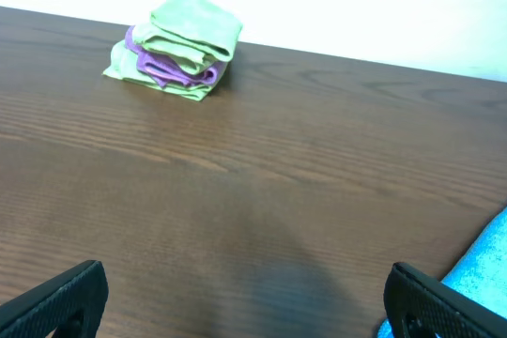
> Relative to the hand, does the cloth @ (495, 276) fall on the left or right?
Right
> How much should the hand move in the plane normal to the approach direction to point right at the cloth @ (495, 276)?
Right 20.7 cm / down 11.6 cm
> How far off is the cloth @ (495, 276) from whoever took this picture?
24.8 cm
